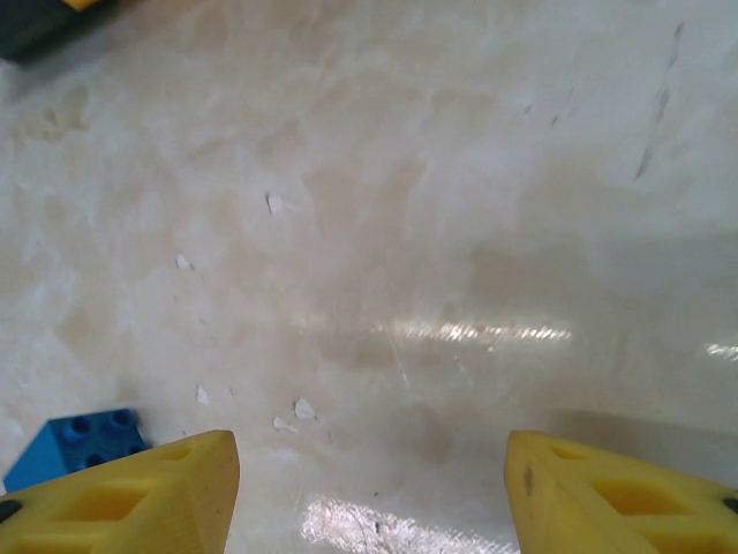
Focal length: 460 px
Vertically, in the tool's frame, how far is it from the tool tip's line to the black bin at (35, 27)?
up 8.8 centimetres
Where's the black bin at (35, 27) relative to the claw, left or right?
left
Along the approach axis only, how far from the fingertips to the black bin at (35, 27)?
around 17.0 centimetres
